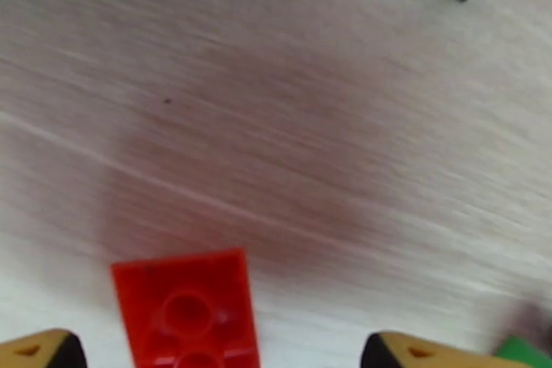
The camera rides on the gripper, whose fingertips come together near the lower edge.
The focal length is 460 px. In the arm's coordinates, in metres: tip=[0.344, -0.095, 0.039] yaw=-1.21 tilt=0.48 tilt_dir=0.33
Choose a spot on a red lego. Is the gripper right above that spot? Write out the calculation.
Red lego: at (189, 336)
Spot straight below the gripper: (227, 333)
Offset right in the image ≈ -0.010 m
Offset up in the image ≈ -0.001 m
Image right, in the arm's axes = (cos(yaw), sin(yaw)) = (cos(-1.21), sin(-1.21)) = (0.353, -0.936)
Image up, in the arm's axes = (-sin(yaw), cos(yaw)) = (0.936, 0.353)
Move = offset right × image right + offset up × image up = -0.010 × (0.353, -0.936) + (-0.001) × (0.936, 0.353) = (-0.004, 0.009) m
Target = tip + move = (0.344, -0.095) + (-0.004, 0.009) = (0.340, -0.086) m
Distance to move = √((-0.004)² + 0.009²) = 0.010 m
Lined up (within 0.02 m)? 0.010 < 0.02, so yes
